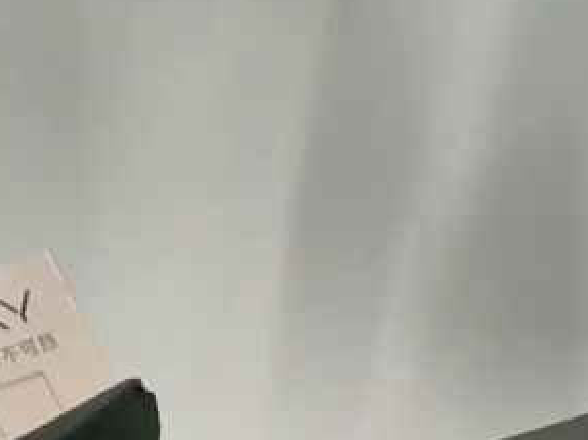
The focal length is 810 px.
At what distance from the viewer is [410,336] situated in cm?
21.8

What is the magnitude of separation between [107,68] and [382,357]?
10.7 centimetres

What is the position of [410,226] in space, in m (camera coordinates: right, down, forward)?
(0.031, 0.002, 0.211)

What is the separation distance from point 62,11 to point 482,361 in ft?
0.476

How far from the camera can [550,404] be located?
0.212 m

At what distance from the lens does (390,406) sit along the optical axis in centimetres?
22.5

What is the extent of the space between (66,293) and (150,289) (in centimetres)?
2.7

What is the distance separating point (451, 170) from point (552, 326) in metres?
0.050

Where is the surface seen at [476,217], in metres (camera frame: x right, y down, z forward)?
(0.047, -0.001, 0.206)

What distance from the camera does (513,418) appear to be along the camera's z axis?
215 mm

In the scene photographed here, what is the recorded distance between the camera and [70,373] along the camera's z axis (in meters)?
0.251

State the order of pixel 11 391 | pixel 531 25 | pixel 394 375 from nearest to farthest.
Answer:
1. pixel 531 25
2. pixel 394 375
3. pixel 11 391

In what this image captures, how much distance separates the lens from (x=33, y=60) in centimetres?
23.0

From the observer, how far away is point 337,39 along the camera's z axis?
0.674 ft

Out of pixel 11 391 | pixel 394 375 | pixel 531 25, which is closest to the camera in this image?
pixel 531 25

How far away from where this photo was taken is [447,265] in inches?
8.29

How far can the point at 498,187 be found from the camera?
0.202m

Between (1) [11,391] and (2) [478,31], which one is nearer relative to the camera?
(2) [478,31]

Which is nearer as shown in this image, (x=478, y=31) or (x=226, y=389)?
(x=478, y=31)

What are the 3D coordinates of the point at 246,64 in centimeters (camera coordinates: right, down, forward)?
(-1.1, -4.0, 21.3)

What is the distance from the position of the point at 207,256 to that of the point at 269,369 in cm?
3.7

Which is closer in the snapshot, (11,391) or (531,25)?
(531,25)
